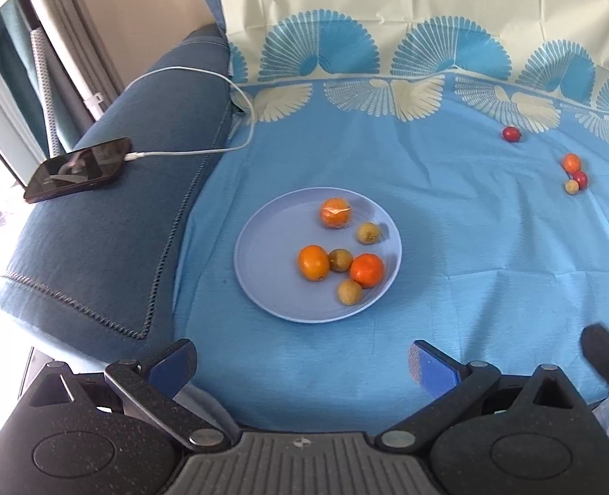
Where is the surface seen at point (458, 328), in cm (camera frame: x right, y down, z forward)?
(16.6, 8.5, 31.5)

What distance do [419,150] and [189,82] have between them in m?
0.409

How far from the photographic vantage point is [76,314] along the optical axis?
0.247 meters

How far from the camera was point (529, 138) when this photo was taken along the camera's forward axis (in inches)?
19.02

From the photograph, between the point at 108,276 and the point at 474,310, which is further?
the point at 474,310

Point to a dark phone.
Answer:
(79, 168)

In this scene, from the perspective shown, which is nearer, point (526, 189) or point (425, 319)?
point (425, 319)

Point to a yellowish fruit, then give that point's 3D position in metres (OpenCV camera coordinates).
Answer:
[571, 187], at (0.436, -0.106, 0.394)

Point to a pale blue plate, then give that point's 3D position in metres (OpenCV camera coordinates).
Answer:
(266, 242), at (-0.048, -0.006, 0.411)

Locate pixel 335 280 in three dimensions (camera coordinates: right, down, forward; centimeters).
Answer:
(3.6, 3.7, 36.9)

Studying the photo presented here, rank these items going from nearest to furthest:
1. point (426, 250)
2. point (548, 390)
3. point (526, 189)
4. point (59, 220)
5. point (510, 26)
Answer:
point (548, 390), point (59, 220), point (426, 250), point (526, 189), point (510, 26)

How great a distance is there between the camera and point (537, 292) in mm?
320

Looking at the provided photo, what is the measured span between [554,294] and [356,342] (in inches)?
10.19

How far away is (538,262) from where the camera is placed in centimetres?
34.3

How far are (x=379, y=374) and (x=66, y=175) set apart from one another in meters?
0.426

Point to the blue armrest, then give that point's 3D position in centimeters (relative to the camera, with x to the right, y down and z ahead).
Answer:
[108,234], at (-20.9, -1.7, 30.3)

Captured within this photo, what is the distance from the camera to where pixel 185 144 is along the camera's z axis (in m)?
0.445

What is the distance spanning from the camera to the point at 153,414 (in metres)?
0.063

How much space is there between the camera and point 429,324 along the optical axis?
327 mm

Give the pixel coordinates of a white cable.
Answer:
(209, 150)

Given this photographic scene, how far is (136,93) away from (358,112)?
0.399 m

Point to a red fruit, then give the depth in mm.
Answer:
(511, 133), 473 mm

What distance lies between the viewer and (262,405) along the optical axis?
1.011 feet
